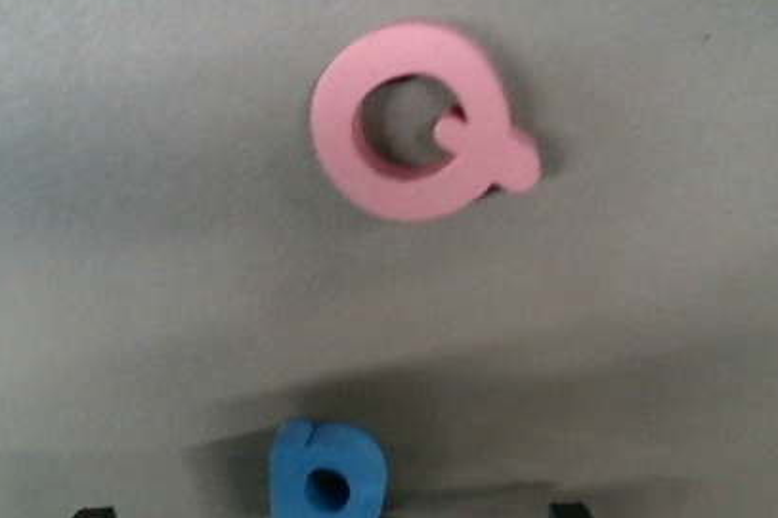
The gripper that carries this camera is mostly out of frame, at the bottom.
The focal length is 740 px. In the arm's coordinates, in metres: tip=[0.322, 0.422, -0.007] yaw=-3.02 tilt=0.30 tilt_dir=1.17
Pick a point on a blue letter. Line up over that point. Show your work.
Blue letter: at (327, 497)
Going straight down, the gripper lands at: (335, 516)
Offset right in the image ≈ -0.001 m
Offset up in the image ≈ 0.009 m
Image right, in the arm's axes = (cos(yaw), sin(yaw)) = (cos(-3.02), sin(-3.02)) = (-0.993, -0.121)
Image up, in the arm's axes = (-sin(yaw), cos(yaw)) = (0.121, -0.993)
Move = offset right · image right + offset up · image up = -0.001 · (-0.993, -0.121) + 0.009 · (0.121, -0.993) = (0.002, -0.009) m
New position = tip + move = (0.322, 0.422) + (0.002, -0.009) = (0.324, 0.413) m
Distance to move = √(0.002² + (-0.009)²) = 0.009 m
Lined up to begin with (within 0.02 m)? 0.009 < 0.02, so yes
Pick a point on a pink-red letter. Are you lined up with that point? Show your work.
Pink-red letter: at (421, 125)
Going straight down, the gripper lands at: (335, 516)
Offset right in the image ≈ 0.018 m
Offset up in the image ≈ 0.088 m
Image right, in the arm's axes = (cos(yaw), sin(yaw)) = (cos(-3.02), sin(-3.02)) = (-0.993, -0.121)
Image up, in the arm's axes = (-sin(yaw), cos(yaw)) = (0.121, -0.993)
Move = offset right · image right + offset up · image up = 0.018 · (-0.993, -0.121) + 0.088 · (0.121, -0.993) = (-0.007, -0.090) m
New position = tip + move = (0.322, 0.422) + (-0.007, -0.090) = (0.315, 0.332) m
Distance to move = √((-0.007)² + (-0.090)²) = 0.090 m
Lined up (within 0.02 m)? 0.090 ≥ 0.02, so no
